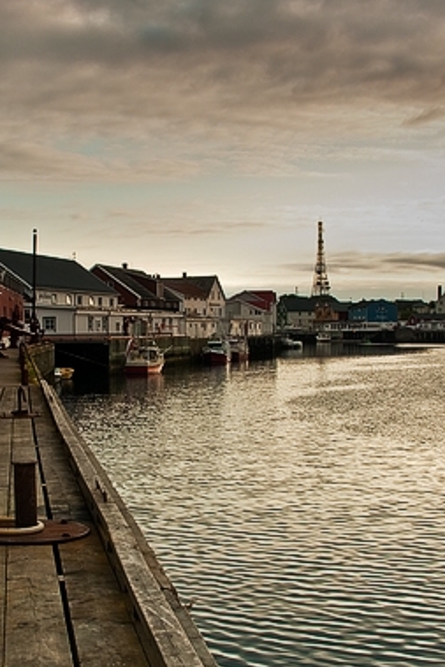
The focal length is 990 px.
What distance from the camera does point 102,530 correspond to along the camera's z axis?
23.4 feet

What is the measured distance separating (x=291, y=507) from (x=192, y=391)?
32418 millimetres

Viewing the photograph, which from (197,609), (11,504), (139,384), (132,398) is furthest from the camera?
(139,384)

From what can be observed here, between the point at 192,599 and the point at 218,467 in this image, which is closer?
the point at 192,599

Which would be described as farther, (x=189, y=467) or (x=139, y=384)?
(x=139, y=384)

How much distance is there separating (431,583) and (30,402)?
9.04 metres

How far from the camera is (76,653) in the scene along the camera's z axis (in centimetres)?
457

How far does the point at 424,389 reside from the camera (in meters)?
49.9

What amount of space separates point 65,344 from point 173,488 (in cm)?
4516

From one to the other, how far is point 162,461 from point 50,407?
499 cm

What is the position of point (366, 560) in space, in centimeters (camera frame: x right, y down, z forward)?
(170, 270, 1192)

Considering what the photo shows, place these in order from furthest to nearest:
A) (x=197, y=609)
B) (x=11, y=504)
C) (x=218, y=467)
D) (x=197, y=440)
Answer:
(x=197, y=440) > (x=218, y=467) > (x=197, y=609) > (x=11, y=504)

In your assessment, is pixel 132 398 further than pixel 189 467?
Yes

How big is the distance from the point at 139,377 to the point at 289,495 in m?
42.7

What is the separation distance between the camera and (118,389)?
48553 mm

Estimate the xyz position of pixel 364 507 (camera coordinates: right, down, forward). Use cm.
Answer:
(219, 270, 1552)

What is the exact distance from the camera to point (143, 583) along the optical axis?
5.45m

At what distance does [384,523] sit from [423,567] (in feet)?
8.41

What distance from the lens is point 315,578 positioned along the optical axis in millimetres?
11048

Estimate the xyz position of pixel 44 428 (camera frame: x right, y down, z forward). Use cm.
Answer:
(-255, 137, 1403)

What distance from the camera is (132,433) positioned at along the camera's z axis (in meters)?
27.5

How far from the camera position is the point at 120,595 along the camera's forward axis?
5.65 m

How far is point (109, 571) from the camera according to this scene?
6.21 m
